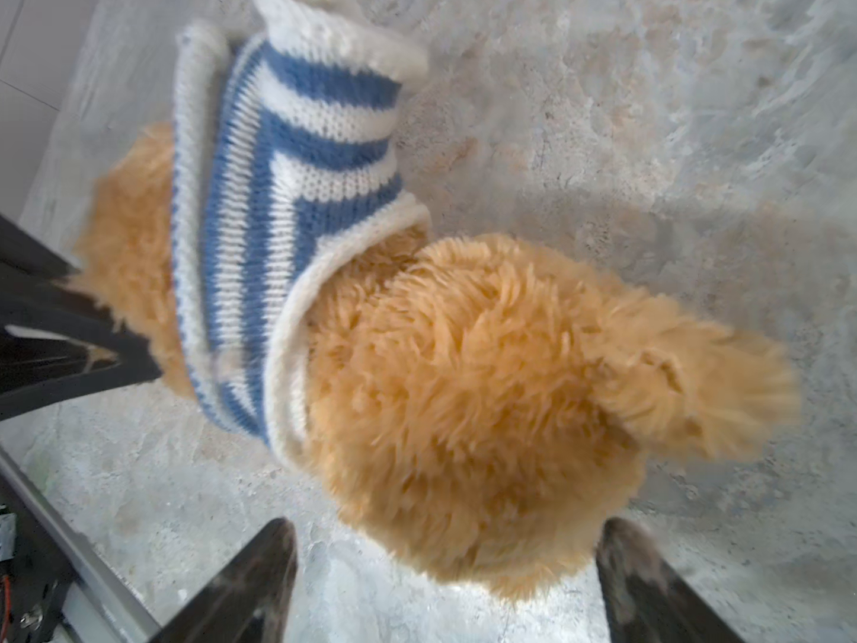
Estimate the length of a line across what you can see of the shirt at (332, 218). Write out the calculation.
Real size ≈ 7.0 cm
Opposite edges: (172, 216), (424, 220)
Apparent size = √((424 − 172)² + (220 − 216)²) = 252 px
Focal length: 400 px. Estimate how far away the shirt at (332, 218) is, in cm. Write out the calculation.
Depth = focal length × real size ÷ apparent size = 400 × 7.0 ÷ 252 = 11.1 cm
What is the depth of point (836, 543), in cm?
13.4
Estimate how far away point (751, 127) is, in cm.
16.8
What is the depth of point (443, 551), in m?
0.10
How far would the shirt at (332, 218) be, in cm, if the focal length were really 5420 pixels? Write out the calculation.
Depth = focal length × real size ÷ apparent size = 5420 × 7.0 ÷ 252 = 150.6 cm
